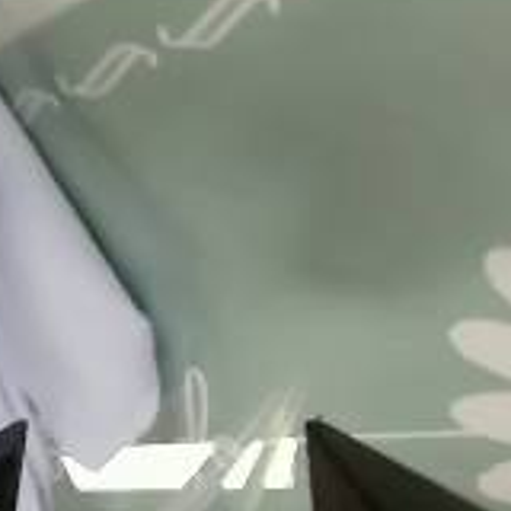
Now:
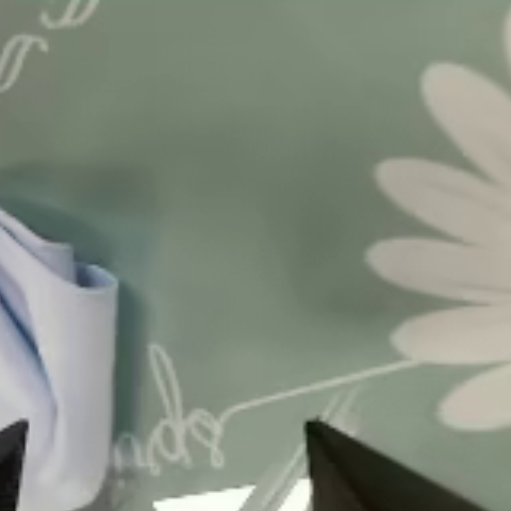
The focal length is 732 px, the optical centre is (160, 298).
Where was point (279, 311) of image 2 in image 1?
[329, 358]
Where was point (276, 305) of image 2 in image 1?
[327, 352]
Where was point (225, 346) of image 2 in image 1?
[264, 380]
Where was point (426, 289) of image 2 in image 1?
[489, 366]
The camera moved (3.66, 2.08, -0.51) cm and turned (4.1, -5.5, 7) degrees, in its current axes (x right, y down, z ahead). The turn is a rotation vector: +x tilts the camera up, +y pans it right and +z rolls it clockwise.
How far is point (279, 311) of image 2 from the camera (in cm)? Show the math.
Match in image 1: (329, 358)
Lens distortion: small
With the camera's turn undone = (329, 358) rotated by (-4.1, 5.5, -7) degrees = (416, 387)
Disparity in x = 416 - 279 = 137 px
Pixels from centre = 416 - 160 = 256 px
Depth = (focal length × move right - pixels from centre × move ahead) / disparity = (732 × 3.66 - 256 × (-0.51)) / 137 = (2679.12 - (-130.56)) / 137 = 2809.68 / 137 = 20.5 cm
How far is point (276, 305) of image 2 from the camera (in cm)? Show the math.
Match in image 1: (327, 352)
Lens distortion: small
With the camera's turn undone = (327, 352) rotated by (-4.1, 5.5, -7) degrees = (413, 381)
Disparity in x = 413 - 276 = 137 px
Pixels from centre = 413 - 160 = 253 px
Depth = (focal length × move right - pixels from centre × move ahead) / disparity = (732 × 3.66 - 253 × (-0.51)) / 137 = (2679.12 - (-129.03)) / 137 = 2808.15 / 137 = 20.5 cm
